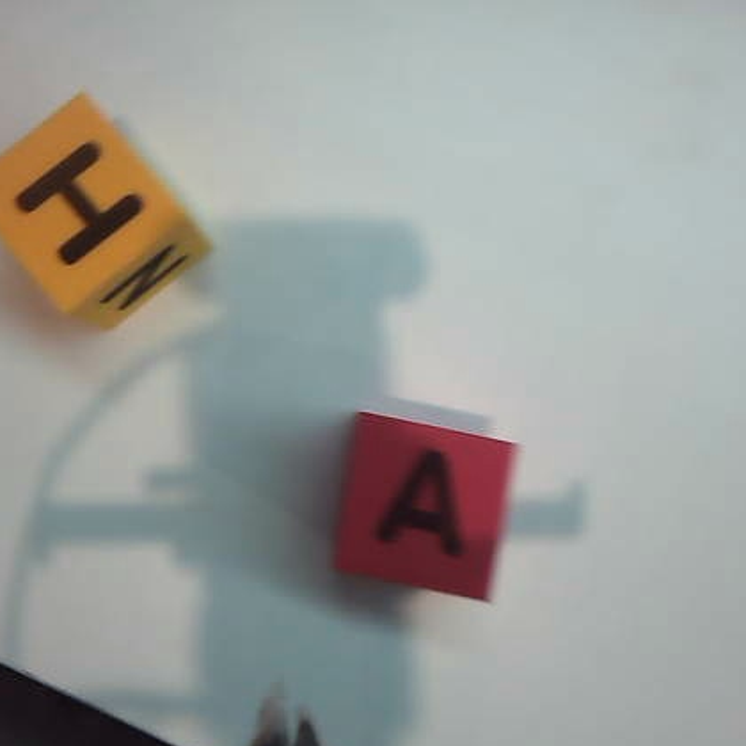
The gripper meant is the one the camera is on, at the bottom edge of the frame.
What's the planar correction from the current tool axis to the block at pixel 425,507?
2.5 cm to the right; 7.2 cm down
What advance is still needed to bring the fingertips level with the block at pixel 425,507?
14.0 cm
